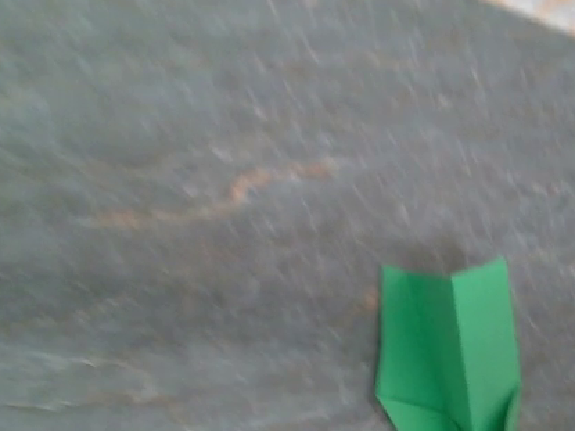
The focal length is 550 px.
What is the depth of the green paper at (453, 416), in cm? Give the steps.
Physical span ≈ 8.3 cm
Edge pixels: (390, 416), (516, 416)
Span in the image = 516 − 390 = 126 px
Distance = focal length × physical span / span in the image = 550 × 8.3 / 126 = 36.2 cm
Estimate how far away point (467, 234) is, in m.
0.428
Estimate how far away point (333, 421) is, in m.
0.327
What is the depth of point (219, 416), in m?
0.299
